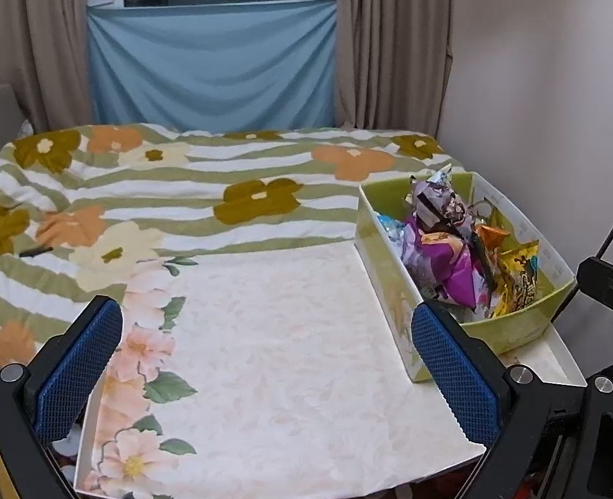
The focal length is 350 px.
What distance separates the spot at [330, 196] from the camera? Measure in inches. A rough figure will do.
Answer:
44
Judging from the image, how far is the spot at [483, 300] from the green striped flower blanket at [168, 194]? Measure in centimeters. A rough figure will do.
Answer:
99
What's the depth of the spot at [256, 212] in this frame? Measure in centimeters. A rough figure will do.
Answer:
103
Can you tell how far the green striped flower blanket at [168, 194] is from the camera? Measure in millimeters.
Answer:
1084
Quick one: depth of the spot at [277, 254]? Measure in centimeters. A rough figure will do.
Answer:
64
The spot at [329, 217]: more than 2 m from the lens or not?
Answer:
no
